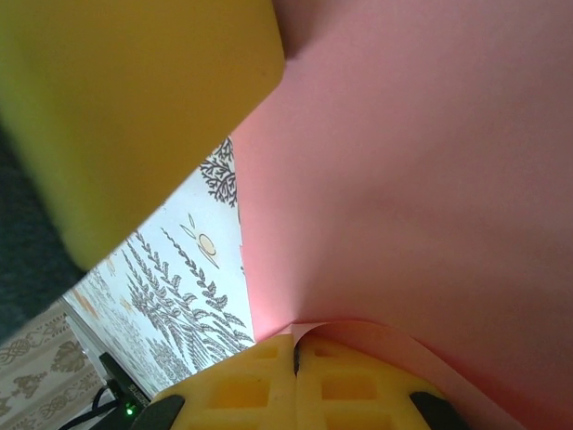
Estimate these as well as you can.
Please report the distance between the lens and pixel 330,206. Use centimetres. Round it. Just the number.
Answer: 7
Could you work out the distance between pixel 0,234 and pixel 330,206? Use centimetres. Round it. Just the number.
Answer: 5
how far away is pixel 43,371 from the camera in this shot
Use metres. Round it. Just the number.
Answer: 0.60
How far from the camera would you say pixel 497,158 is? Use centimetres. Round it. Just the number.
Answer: 4
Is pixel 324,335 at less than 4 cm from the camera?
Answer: No.
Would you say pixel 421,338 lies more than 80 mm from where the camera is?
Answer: No.
